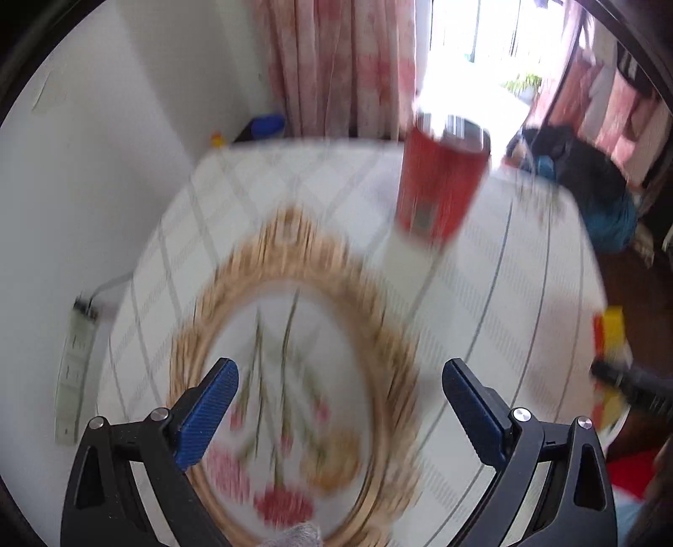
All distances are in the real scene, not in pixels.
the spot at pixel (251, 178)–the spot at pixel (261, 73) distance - 903 millimeters
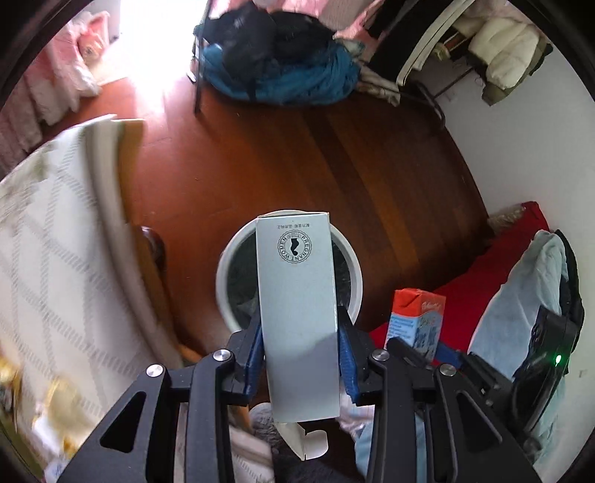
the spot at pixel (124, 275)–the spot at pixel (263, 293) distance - 172 millimeters
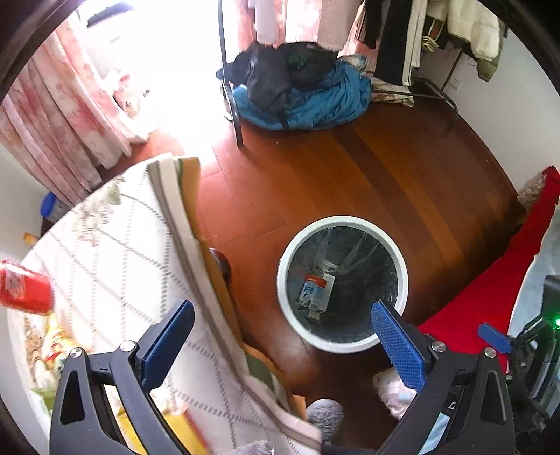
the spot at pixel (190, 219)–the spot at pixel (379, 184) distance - 700 millimeters
